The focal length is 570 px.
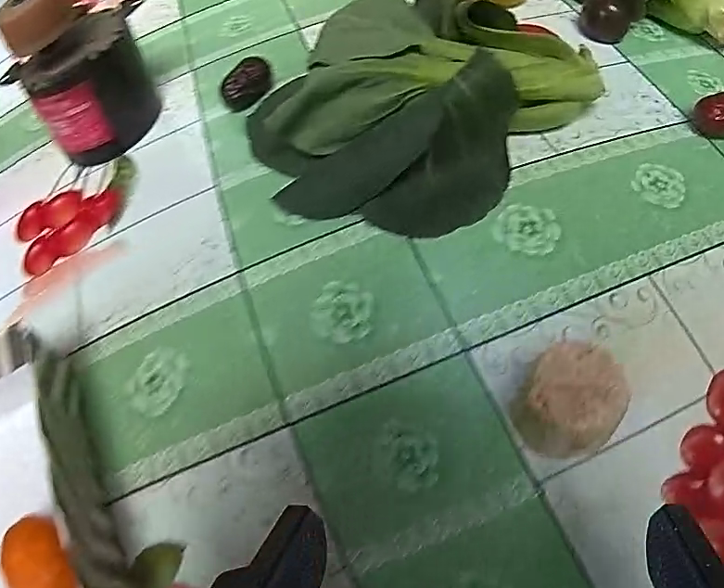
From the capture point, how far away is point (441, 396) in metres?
0.165

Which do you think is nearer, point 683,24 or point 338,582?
point 338,582

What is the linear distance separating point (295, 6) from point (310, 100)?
128 millimetres

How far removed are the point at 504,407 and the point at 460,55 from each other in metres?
0.133

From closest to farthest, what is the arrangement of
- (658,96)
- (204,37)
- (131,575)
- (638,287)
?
(131,575), (638,287), (658,96), (204,37)

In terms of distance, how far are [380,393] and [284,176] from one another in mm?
99

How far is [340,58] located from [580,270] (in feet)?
0.391

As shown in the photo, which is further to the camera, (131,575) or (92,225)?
(92,225)

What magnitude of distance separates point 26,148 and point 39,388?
0.191 m

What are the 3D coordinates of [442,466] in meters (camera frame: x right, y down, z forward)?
(0.022, 0.048, 0.154)

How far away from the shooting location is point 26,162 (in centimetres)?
26.8

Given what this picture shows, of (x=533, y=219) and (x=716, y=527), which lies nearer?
(x=716, y=527)

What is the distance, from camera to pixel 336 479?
0.158 meters

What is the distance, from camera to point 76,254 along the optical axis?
22.3 centimetres

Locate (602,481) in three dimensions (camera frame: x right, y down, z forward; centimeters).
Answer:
(6.6, 5.2, 14.3)

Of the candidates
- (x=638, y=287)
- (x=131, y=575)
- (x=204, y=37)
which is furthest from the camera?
(x=204, y=37)

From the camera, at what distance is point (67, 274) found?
0.218m

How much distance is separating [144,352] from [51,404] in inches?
1.68

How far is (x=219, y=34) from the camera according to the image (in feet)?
0.957

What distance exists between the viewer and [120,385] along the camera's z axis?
0.186m

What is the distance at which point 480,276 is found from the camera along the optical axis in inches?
7.22

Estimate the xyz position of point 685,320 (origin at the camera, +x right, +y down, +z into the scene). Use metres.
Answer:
(0.104, 0.007, 0.163)

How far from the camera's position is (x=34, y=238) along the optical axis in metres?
0.235
